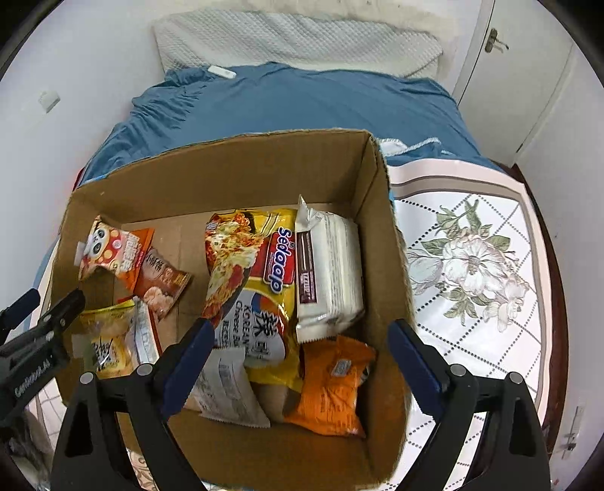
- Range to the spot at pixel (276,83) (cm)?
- Approximately 76.1 cm.
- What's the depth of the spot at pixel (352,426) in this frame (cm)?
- Around 15.0 cm.
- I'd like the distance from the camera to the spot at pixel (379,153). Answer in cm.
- Maybe 13.6 cm.
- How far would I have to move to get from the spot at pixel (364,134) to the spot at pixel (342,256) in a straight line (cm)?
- I get 9.5 cm.
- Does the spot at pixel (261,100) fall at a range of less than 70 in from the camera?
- yes
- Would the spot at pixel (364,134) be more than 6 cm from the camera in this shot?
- yes
